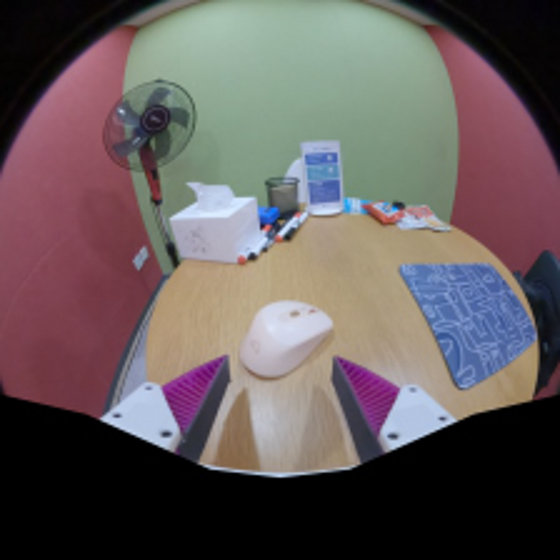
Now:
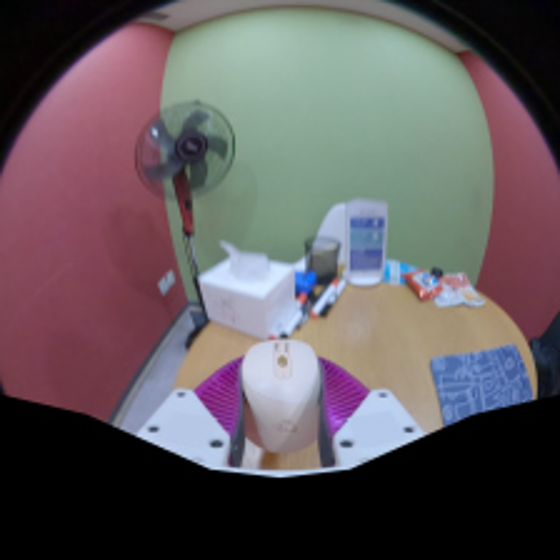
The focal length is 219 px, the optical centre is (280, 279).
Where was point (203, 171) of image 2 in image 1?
[167, 141]
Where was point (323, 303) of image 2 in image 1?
[287, 229]
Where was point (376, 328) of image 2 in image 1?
[340, 245]
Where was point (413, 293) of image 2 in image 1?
[375, 220]
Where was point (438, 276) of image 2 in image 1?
[400, 207]
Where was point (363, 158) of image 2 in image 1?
[321, 115]
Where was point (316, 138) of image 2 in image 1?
[273, 101]
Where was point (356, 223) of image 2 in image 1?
[311, 160]
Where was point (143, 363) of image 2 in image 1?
[128, 342]
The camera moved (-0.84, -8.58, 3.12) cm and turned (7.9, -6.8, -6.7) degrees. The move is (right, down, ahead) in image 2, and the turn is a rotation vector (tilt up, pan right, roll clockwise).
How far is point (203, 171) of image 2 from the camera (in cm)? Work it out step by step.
In image 1: (167, 141)
Lens distortion: too large to triangulate
Depth by eye ≈ 80.6 cm
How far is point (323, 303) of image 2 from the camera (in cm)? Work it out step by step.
In image 1: (287, 229)
Lens distortion: small
Without the rotation = (287, 229) rotated by (-7.9, 6.8, 6.7) degrees = (317, 262)
Disparity in y = 262 - 303 = -41 px
Pixels from centre = 262 - 279 = -17 px
Depth = (focal length * move down - pixels from centre * move ahead) / disparity = (219 * (-8.58) - (-17) * 3.12) / (-41) = (-1879.02 - (-53.04)) / (-41) = -1825.98 / (-41) = 44.5 cm
